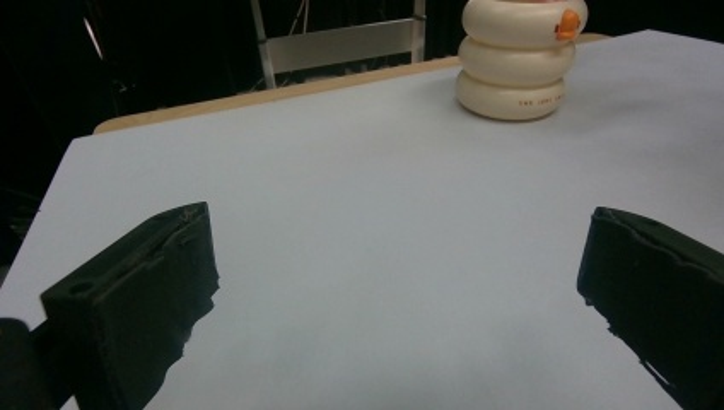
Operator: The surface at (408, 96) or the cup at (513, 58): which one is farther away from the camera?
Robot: the surface at (408, 96)
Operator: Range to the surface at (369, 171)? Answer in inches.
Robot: 11.4 in
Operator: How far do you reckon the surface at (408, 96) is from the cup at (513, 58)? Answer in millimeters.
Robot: 123 mm
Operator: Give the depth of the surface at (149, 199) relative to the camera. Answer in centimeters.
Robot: 27.3 cm
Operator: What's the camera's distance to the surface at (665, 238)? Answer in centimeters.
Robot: 7.1 cm
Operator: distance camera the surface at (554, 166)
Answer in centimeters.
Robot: 28.4 cm
